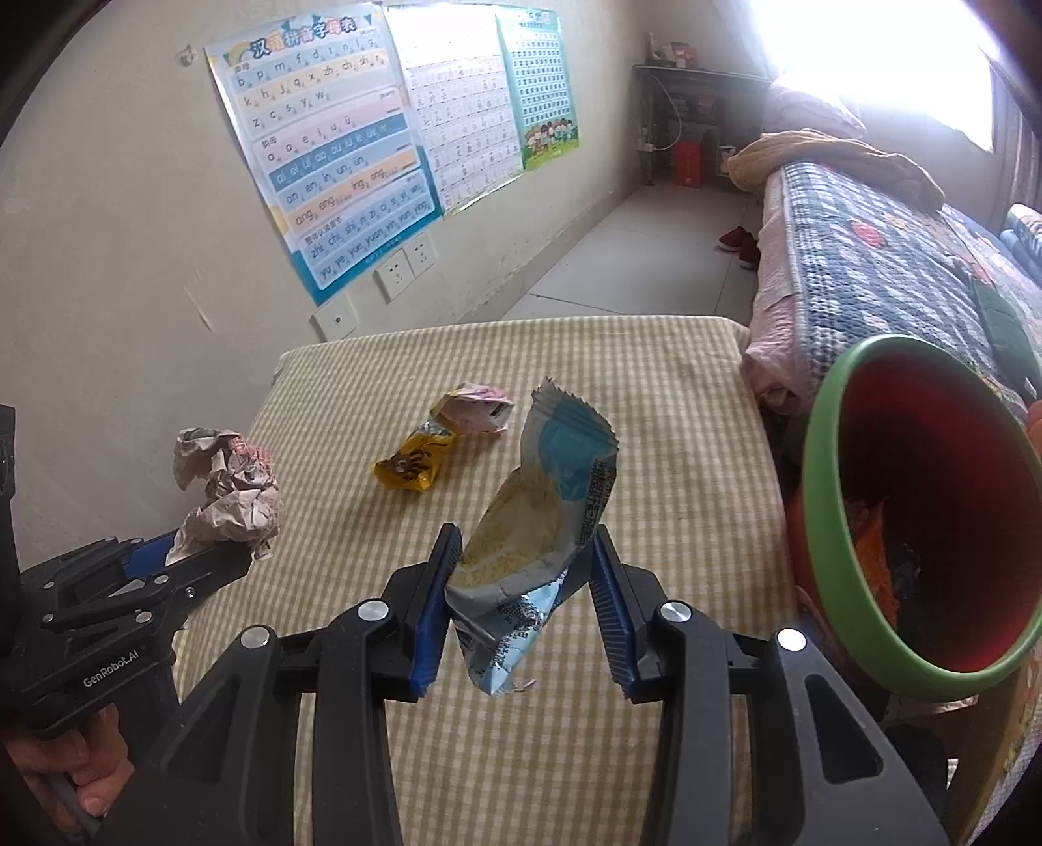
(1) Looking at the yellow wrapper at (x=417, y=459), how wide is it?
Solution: 1.5 inches
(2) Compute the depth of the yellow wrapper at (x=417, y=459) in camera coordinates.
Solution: 12.0 inches
